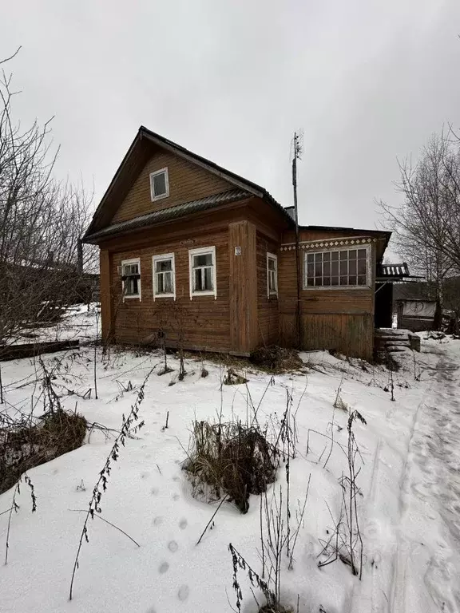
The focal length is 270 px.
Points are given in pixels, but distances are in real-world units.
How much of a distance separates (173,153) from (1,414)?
9122 mm

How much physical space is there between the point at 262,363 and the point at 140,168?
8.66 metres

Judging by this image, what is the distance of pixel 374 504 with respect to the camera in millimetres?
2441

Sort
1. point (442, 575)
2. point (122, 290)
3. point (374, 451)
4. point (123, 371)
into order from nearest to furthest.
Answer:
point (442, 575)
point (374, 451)
point (123, 371)
point (122, 290)

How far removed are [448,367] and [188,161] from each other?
35.5ft

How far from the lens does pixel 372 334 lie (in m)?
8.16

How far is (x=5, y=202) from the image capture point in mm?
3025

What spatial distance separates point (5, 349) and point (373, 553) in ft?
13.9

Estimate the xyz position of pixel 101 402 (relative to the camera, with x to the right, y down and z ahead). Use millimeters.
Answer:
(-2080, 1561, 4363)

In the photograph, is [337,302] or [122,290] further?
[122,290]

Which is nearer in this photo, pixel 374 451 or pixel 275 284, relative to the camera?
pixel 374 451

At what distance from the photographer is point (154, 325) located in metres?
9.82

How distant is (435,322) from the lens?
1805 cm

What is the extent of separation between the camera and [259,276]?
8297 mm

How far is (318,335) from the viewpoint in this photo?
9.02 m

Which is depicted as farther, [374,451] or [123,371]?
[123,371]

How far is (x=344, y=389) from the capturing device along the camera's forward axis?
5.59m

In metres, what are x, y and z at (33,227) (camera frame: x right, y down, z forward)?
(-2.31, -0.92, 3.16)

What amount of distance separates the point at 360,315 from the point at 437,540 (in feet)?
22.6

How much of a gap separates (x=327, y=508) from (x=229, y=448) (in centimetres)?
94

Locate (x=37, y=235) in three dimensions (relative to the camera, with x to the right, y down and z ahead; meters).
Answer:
(-2.46, -0.90, 3.44)

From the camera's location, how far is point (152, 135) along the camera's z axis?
9312mm

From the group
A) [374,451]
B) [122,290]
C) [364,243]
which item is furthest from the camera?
[122,290]
